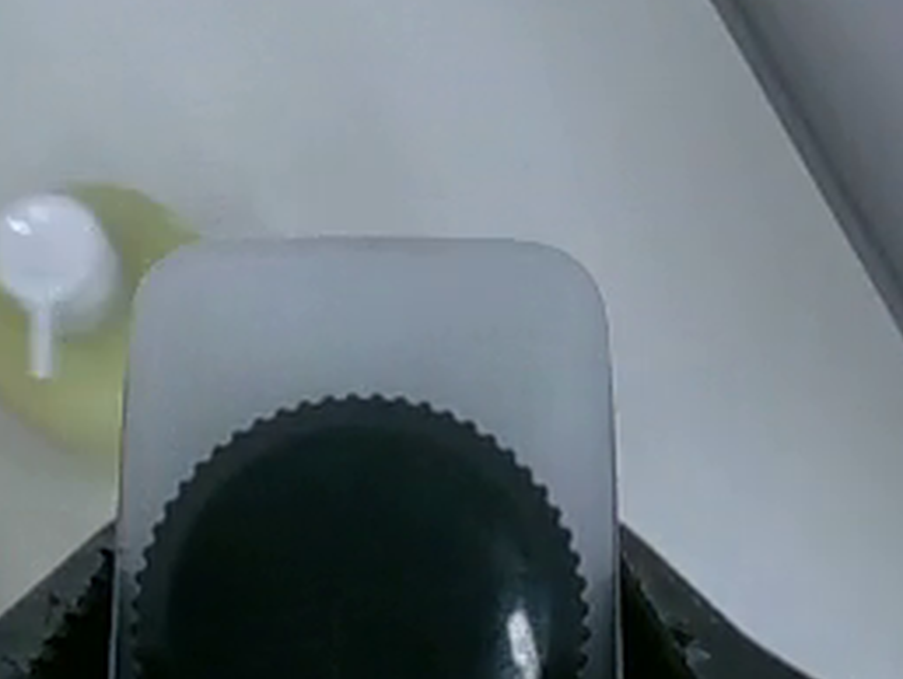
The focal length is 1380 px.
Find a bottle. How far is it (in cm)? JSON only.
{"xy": [47, 288], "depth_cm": 34.4}
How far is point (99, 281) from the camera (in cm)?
35.6
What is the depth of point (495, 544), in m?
0.102
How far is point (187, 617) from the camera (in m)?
0.102
